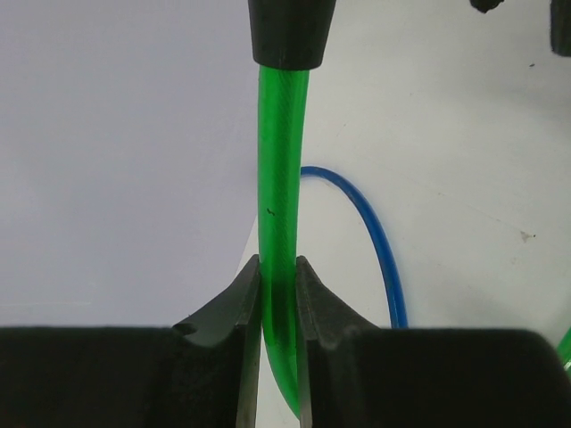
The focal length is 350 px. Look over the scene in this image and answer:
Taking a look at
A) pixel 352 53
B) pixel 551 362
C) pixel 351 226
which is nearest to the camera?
pixel 551 362

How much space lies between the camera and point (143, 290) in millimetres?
605

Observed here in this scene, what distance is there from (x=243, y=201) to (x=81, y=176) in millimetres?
247

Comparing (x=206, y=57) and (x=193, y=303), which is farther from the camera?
(x=193, y=303)

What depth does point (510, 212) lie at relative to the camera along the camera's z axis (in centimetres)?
21.6

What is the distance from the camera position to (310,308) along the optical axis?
89 millimetres

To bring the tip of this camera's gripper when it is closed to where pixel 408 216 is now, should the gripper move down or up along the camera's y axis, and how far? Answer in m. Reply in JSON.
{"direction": "up", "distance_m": 0.021}

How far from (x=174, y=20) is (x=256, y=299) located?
49.2cm

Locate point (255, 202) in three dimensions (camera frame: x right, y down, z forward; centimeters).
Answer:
(-5.7, -2.9, 61.0)

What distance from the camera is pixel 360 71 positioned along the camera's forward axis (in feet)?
1.338

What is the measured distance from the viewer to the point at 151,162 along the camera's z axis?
52.7 cm

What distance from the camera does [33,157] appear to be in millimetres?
472

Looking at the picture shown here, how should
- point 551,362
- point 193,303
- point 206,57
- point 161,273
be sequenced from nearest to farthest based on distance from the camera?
point 551,362 < point 206,57 < point 161,273 < point 193,303

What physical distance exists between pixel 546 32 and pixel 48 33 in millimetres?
521

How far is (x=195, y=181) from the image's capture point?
0.561 m

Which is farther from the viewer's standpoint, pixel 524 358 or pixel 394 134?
pixel 394 134

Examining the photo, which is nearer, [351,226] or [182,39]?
[351,226]

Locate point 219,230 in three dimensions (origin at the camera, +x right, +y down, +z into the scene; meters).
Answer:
(-0.120, 0.020, 0.608)

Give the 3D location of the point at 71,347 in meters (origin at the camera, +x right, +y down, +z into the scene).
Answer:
(-0.021, 0.012, 0.033)

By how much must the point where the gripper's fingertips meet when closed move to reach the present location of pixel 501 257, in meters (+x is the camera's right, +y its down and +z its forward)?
(0.138, 0.005, 0.066)

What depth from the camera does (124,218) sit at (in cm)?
54.6

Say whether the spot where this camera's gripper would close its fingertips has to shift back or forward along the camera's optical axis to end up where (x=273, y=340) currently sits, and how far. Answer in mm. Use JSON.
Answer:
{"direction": "back", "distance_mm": 30}

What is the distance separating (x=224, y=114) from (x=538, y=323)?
1.555 ft

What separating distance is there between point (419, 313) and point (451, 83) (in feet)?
0.612

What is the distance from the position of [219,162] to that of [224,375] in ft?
1.750

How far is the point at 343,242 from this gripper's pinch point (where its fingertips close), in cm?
23.1

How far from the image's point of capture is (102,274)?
569 millimetres
